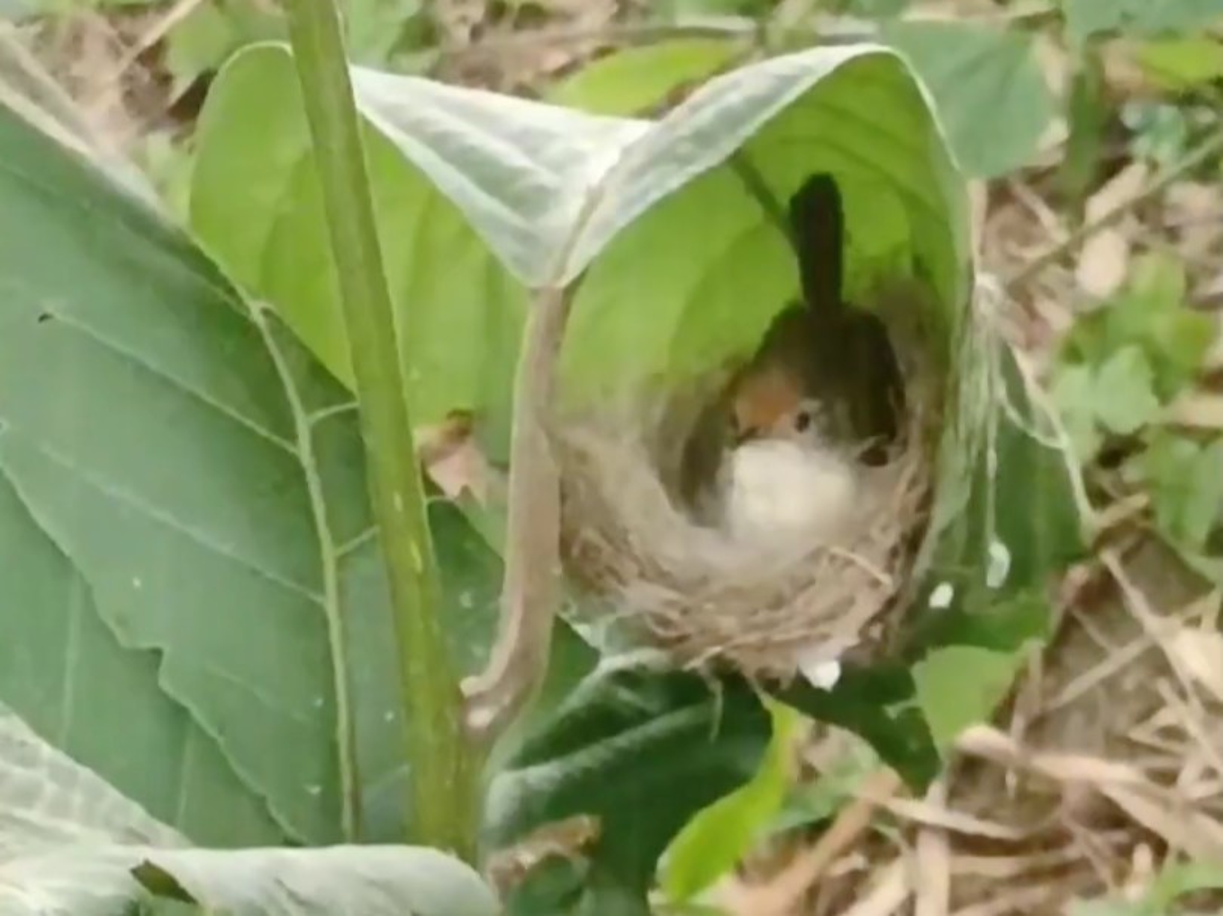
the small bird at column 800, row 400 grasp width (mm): 38
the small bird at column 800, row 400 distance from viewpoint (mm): 686
